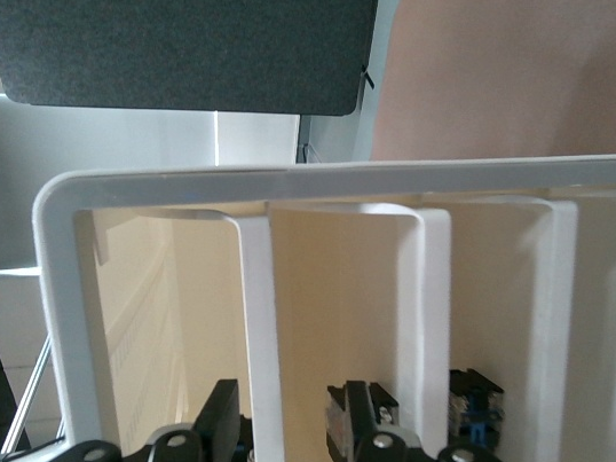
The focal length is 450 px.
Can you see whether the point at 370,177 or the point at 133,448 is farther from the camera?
Given the point at 370,177 and the point at 133,448, the farther one from the lens is the point at 133,448.
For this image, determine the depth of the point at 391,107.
The point at 391,107 appears at a camera distance of 58.0 centimeters.
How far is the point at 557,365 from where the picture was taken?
The camera depth at the point at 557,365 is 20.1 centimeters.
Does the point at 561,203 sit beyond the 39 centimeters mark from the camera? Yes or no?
No
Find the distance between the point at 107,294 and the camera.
The camera sees the point at 107,294 at a depth of 17.3 centimeters.
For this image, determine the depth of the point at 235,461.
The point at 235,461 lies at roughly 21.4 centimeters from the camera.
